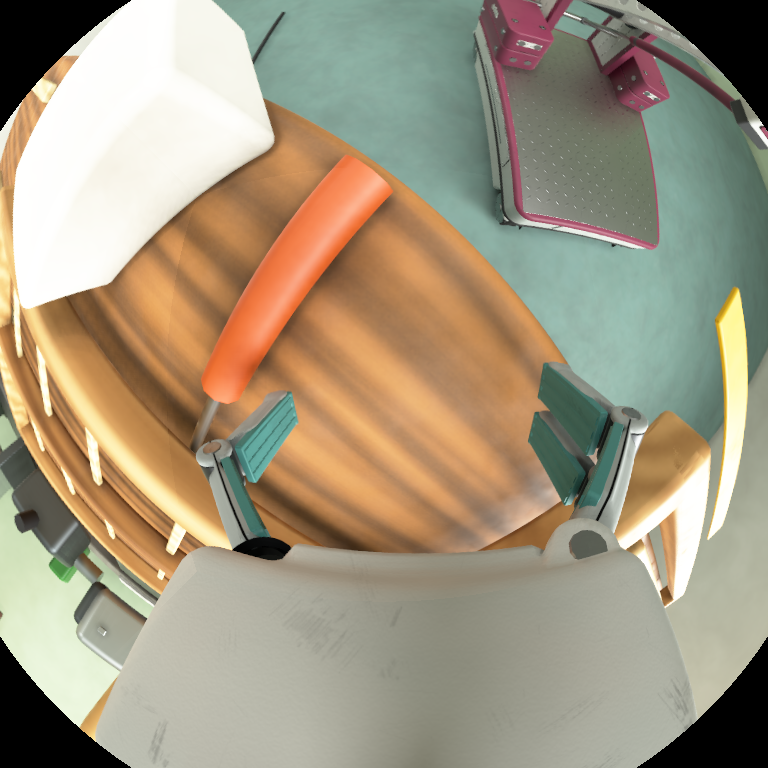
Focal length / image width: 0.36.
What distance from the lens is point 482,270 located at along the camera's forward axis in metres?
0.123

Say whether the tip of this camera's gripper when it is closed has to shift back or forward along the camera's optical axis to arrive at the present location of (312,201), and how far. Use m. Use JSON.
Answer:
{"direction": "back", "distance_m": 0.035}

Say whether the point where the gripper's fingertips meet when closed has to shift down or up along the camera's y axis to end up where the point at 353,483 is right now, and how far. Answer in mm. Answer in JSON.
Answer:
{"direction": "down", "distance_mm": 59}

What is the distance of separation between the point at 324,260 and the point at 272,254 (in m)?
0.023

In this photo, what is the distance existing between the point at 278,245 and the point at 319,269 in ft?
0.071

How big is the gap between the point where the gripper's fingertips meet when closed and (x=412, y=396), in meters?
0.024

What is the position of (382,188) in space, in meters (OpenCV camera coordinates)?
(-0.001, -0.079, 0.093)

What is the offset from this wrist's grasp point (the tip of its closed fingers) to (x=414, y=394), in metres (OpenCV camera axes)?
(0.002, -0.005, 0.024)

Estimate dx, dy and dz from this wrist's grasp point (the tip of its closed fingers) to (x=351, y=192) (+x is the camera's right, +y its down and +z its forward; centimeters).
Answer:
(-2.8, -8.6, -3.9)

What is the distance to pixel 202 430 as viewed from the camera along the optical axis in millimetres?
160

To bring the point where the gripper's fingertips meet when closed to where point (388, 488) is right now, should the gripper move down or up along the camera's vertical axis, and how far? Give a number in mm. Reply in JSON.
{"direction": "down", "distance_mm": 62}

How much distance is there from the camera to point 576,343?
34.09 inches

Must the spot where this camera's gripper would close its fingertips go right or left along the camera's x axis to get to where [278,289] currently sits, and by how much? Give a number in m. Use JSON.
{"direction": "left", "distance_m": 0.061}

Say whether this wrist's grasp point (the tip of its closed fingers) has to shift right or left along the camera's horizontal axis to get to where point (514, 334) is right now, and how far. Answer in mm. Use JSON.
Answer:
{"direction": "right", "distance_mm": 54}

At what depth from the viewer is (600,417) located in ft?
0.232

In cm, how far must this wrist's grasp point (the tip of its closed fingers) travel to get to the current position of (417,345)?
3.3

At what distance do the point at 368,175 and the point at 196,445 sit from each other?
0.199 m

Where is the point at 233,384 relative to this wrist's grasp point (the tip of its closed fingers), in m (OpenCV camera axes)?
(-0.097, -0.010, 0.006)

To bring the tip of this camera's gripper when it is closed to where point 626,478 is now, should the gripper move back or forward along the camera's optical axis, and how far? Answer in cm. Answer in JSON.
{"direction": "back", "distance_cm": 8.0}

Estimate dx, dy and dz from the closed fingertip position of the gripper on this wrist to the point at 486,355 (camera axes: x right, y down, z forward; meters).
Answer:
(0.039, -0.026, 0.010)
